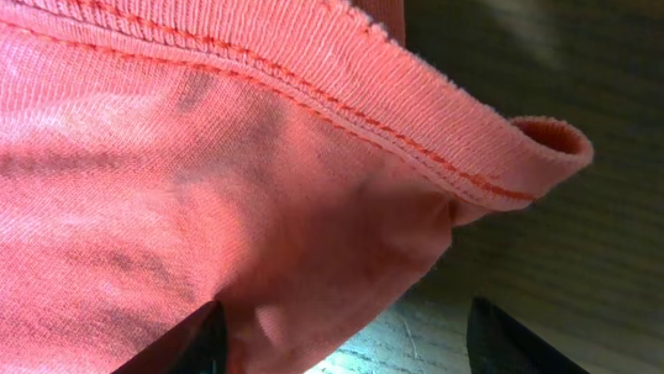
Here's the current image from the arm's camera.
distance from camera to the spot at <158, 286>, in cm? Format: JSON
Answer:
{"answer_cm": 11.3}
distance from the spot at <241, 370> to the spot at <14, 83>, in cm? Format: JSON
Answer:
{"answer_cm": 9.9}
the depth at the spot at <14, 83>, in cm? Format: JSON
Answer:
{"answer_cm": 11.0}
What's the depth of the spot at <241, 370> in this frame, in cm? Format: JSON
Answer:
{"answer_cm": 10.8}
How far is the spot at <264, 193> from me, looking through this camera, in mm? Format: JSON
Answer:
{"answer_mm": 106}
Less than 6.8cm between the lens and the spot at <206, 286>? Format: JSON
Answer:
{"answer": false}
